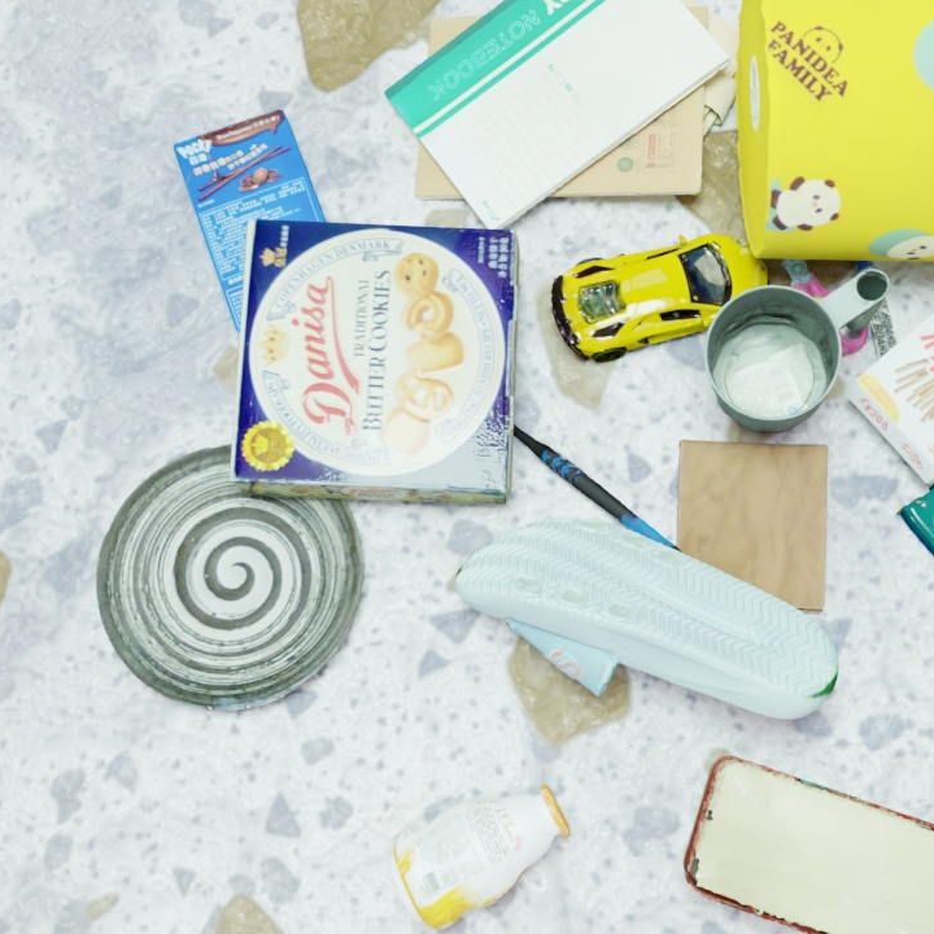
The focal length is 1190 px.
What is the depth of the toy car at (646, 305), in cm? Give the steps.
Opposite edges: (558, 327), (762, 261)
Actual size ≈ 14.9 cm
Size in the image = sqrt((762 - 558)^2 + (327 - 261)^2) = 214 px
Depth = focal length * actual size / size in the image = 1190 * 14.9 / 214 = 82.9 cm
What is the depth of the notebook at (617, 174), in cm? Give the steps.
Opposite edges: (417, 149), (702, 147)
Actual size ≈ 20.7 cm
Size in the image = sqrt((702 - 417)^2 + (149 - 147)^2) = 285 px
Depth = focal length * actual size / size in the image = 1190 * 20.7 / 285 = 86.4 cm
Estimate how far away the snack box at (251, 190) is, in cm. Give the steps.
Opposite edges: (176, 142), (239, 328)
Actual size ≈ 14.0 cm
Size in the image = sqrt((239 - 176)^2 + (328 - 142)^2) = 196 px
Depth = focal length * actual size / size in the image = 1190 * 14.0 / 196 = 85.0 cm
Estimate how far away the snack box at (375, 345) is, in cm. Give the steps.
Opposite edges: (240, 363), (513, 363)
Actual size ≈ 18.1 cm
Size in the image = 513 - 240 = 273 px
Depth = focal length * actual size / size in the image = 1190 * 18.1 / 273 = 78.9 cm
